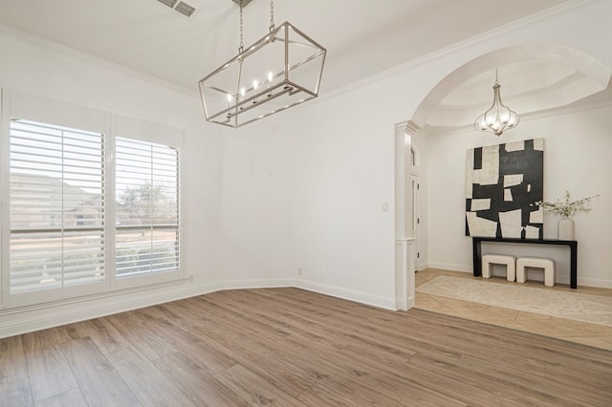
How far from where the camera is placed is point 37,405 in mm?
1932

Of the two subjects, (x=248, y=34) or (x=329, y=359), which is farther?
(x=248, y=34)

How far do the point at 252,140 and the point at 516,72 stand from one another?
437 centimetres

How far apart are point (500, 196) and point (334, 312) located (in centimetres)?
440

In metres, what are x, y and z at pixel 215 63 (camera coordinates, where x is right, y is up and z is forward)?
(-1.17, 1.81, 3.68)

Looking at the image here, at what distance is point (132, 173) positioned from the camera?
382 cm

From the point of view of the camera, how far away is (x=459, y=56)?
10.7 feet

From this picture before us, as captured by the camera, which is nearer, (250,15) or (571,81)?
(250,15)

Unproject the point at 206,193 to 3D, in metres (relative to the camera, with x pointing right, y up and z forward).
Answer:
(-1.61, 0.16, 4.61)

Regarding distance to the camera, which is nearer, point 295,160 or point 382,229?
point 382,229

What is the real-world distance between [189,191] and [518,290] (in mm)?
5577

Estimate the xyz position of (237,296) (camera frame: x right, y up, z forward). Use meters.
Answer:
(-1.05, -1.43, 4.38)

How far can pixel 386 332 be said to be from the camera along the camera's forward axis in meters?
3.10

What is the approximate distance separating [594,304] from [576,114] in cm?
329

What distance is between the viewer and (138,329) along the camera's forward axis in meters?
3.15

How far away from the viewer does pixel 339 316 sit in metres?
3.55

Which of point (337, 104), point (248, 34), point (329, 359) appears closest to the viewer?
point (329, 359)

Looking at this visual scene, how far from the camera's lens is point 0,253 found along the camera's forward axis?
9.48ft

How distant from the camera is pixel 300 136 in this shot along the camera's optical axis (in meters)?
5.11

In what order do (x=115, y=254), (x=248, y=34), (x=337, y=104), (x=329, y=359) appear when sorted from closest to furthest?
(x=329, y=359) < (x=248, y=34) < (x=115, y=254) < (x=337, y=104)

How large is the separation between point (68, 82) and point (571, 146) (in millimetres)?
7796

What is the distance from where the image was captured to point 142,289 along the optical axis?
3902mm

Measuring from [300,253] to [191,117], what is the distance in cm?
285
